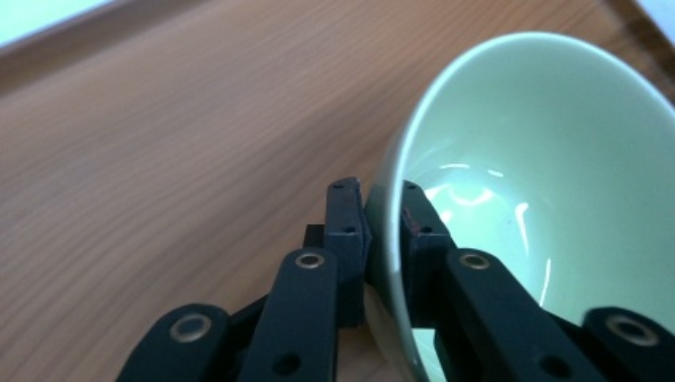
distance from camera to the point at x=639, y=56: 216 mm
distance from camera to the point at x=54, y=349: 104 mm
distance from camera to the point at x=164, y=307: 115 mm
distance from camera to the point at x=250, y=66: 143 mm
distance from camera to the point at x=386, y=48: 164 mm
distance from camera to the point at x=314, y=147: 142 mm
